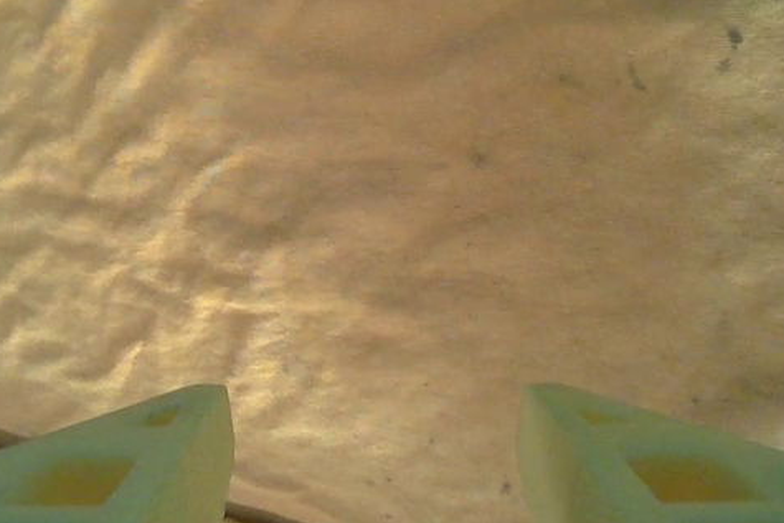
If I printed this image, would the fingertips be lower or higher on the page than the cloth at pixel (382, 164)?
lower

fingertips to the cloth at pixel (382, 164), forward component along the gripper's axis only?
roughly 4 inches

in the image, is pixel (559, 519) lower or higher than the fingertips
lower

